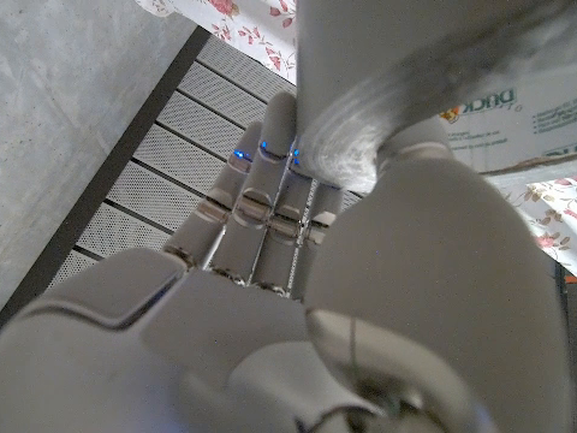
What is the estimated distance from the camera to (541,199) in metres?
0.598

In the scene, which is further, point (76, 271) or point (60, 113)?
point (76, 271)

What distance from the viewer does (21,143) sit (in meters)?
0.586

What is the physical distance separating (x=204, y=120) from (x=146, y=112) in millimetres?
226

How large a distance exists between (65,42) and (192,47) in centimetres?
61.9

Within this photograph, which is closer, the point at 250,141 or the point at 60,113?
the point at 250,141

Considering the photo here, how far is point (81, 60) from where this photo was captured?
25.72 inches

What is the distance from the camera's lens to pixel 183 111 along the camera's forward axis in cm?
107.9

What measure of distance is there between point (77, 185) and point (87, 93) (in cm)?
28.5

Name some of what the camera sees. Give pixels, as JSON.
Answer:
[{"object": "roll", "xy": [468, 83]}]

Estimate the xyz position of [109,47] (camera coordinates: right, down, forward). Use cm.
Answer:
(-50.6, -44.0, 72.9)

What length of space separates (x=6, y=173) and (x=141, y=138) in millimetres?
451

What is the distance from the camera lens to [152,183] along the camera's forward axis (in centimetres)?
98.0

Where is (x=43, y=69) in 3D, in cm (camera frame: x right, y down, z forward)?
(-55.2, -30.7, 57.0)

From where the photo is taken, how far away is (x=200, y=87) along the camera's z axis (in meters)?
1.124

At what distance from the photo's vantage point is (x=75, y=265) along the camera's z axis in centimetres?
82.8

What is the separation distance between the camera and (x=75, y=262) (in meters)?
0.829

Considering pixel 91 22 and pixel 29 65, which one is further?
pixel 91 22
